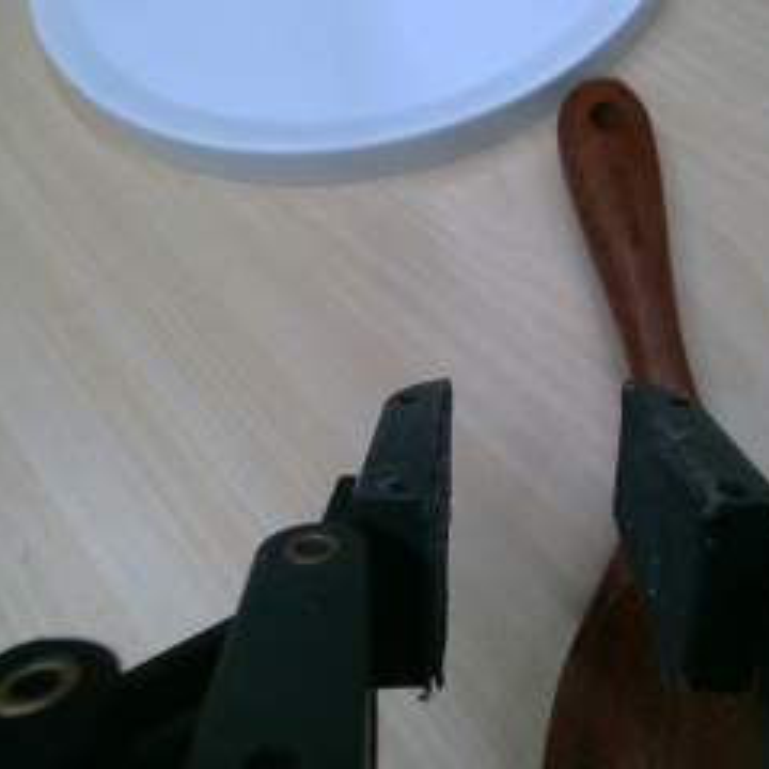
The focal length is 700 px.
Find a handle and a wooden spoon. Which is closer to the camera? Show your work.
Handle: at (607, 145), depth ≈ 17.0 cm
Wooden spoon: at (629, 722), depth ≈ 10.9 cm
Depths: 10.9 < 17.0
Closer: wooden spoon
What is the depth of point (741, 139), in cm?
18.5
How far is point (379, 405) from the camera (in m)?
0.164
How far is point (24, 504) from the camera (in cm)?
16.2
